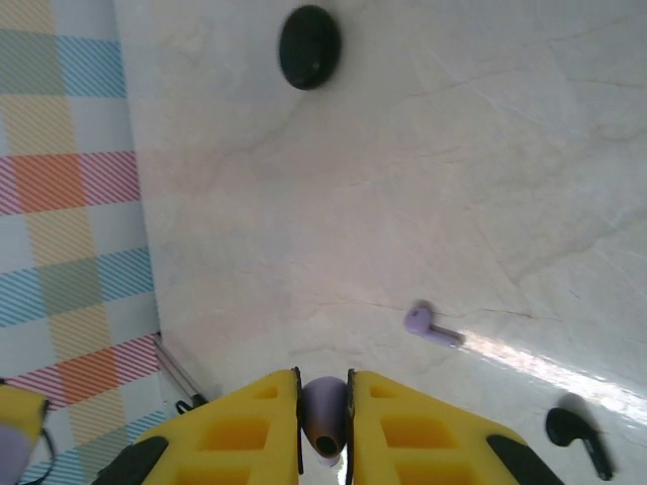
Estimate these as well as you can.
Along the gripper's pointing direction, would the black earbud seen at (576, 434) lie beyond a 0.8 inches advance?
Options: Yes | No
Yes
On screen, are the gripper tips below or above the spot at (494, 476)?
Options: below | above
above
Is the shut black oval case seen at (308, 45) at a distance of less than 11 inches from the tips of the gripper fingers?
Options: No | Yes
Yes
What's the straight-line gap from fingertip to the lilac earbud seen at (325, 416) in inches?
0.4 inches.
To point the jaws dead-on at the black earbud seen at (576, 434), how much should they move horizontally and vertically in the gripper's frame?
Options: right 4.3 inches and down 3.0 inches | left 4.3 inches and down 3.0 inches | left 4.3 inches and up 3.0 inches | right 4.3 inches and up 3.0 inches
right 4.3 inches and down 3.0 inches
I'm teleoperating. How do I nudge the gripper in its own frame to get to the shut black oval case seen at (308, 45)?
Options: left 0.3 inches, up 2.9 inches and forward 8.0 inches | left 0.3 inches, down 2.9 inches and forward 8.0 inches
left 0.3 inches, up 2.9 inches and forward 8.0 inches
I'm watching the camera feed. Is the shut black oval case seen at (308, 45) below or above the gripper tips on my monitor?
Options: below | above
above
